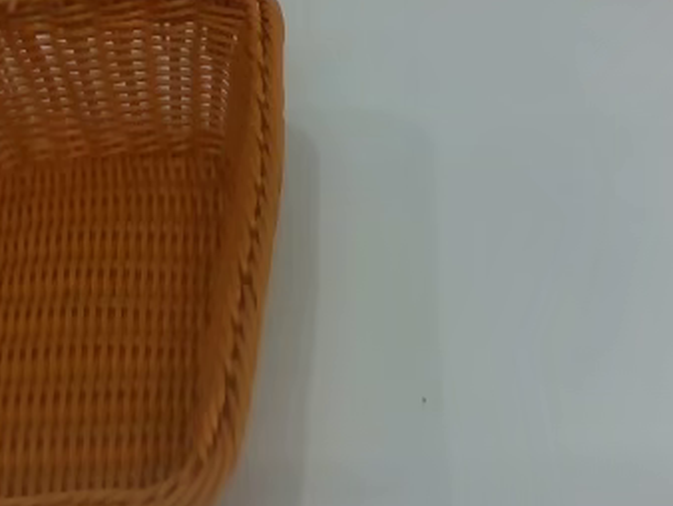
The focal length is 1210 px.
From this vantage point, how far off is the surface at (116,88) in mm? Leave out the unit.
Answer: 585
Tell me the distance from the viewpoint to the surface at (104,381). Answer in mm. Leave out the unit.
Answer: 516
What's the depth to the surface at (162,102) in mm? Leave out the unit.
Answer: 589
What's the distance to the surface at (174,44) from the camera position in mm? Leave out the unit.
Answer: 566
